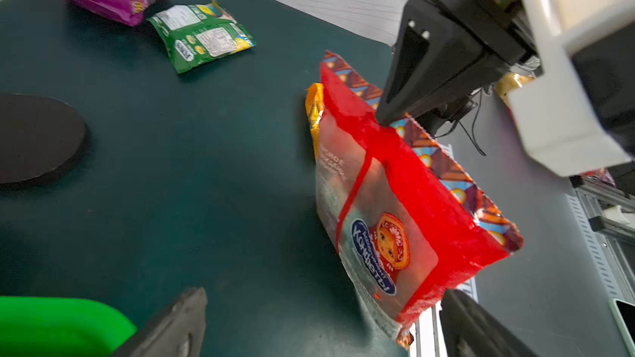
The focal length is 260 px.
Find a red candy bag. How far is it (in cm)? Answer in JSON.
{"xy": [417, 229], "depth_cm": 19.5}
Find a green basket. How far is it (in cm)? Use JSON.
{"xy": [96, 333], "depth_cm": 18.9}
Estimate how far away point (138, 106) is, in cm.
38.7
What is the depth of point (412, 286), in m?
0.219
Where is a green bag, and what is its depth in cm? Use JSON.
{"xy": [202, 35], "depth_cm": 46.1}
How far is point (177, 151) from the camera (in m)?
0.373
